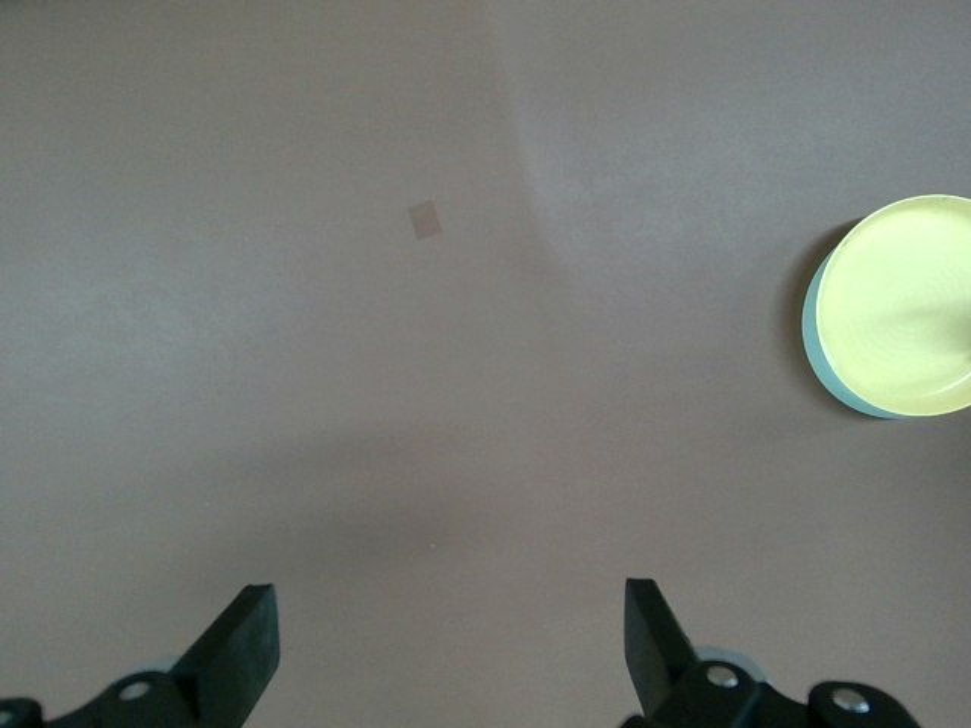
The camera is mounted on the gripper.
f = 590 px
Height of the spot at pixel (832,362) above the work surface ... 0.9 inches.
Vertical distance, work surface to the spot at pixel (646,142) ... 0.0 inches.
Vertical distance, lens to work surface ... 21.2 inches.
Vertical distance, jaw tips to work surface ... 15.1 inches.
